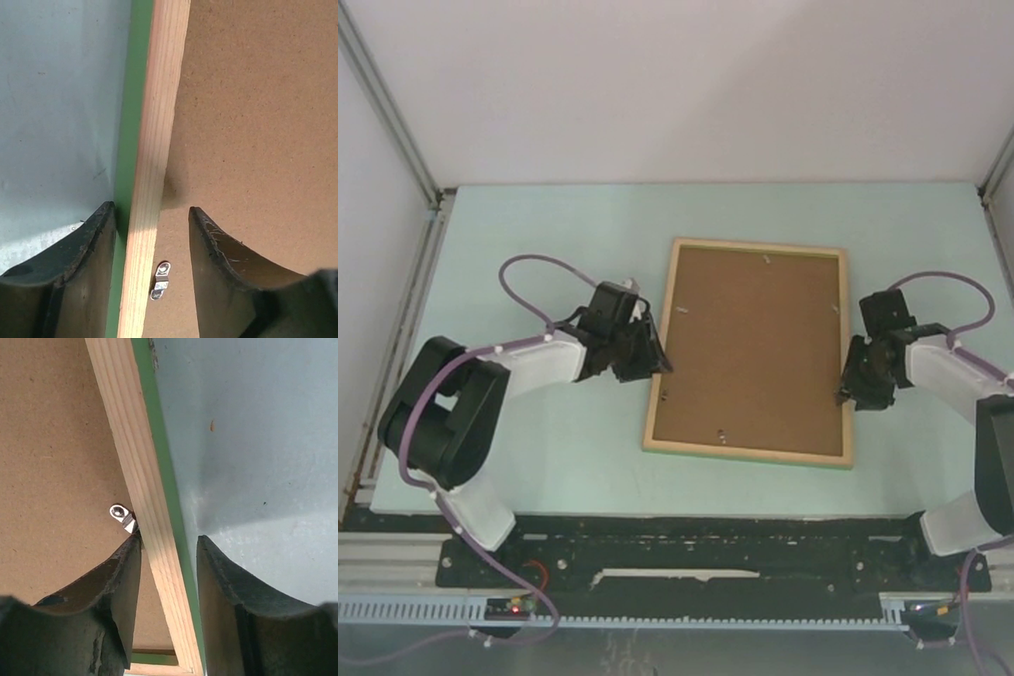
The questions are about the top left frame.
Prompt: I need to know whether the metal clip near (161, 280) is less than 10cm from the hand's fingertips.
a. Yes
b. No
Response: a.

